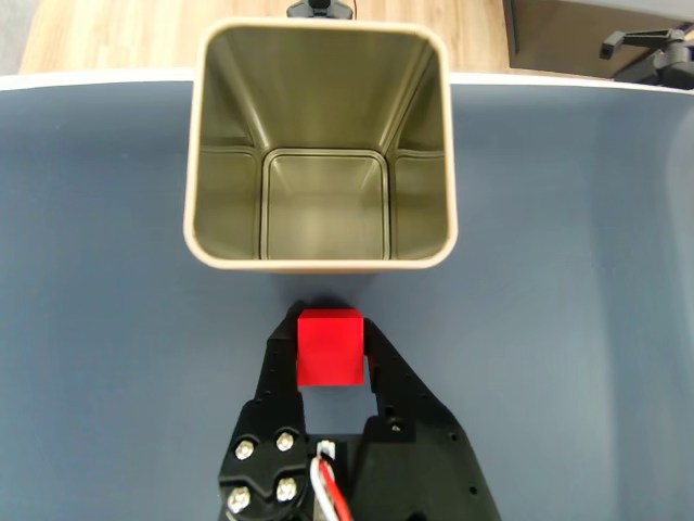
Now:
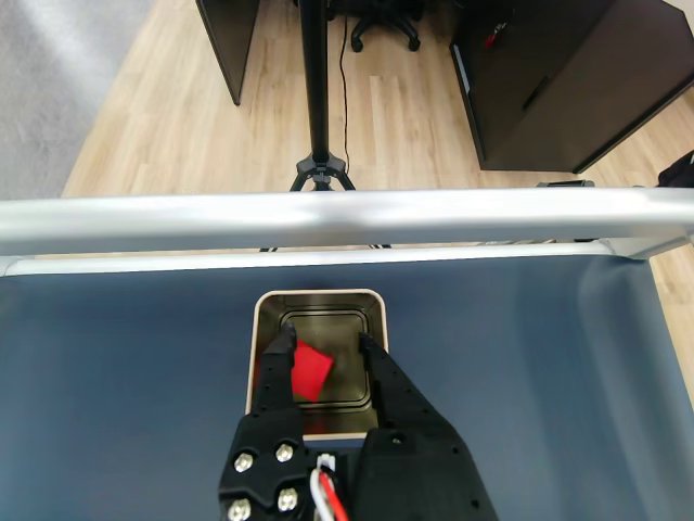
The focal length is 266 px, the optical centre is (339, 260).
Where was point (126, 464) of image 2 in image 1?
[55, 356]
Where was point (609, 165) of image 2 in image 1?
hidden
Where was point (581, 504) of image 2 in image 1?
[646, 420]
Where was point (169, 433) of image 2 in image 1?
[112, 320]
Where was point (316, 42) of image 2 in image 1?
out of view
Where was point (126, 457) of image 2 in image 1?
[55, 348]
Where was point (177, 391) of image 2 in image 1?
[122, 268]
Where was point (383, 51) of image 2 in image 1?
out of view
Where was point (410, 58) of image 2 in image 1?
out of view
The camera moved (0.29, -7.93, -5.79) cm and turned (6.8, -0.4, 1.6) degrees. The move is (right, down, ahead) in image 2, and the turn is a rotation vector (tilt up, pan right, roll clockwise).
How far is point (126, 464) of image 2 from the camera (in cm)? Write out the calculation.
Match in image 1: (55, 356)
Lens distortion: small
Corrected for the turn = (55, 356) rotated by (-6.8, 0.4, -1.6) degrees = (47, 401)
Parallax in x = 47 − 126 = -79 px
Pixels from centre = 47 − 339 = -292 px
Depth = (focal length × move right − pixels from centre × move ahead) / parallax = (266 × 0.29 − (-292) × (-5.79)) / (-79) = (77.14 − 1690.68) / (-79) = -1613.54 / (-79) = 20.4 cm
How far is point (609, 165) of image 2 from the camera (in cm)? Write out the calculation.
Match in image 1: hidden, so can't triangulate
Estimated depth ≈ 99.7 cm
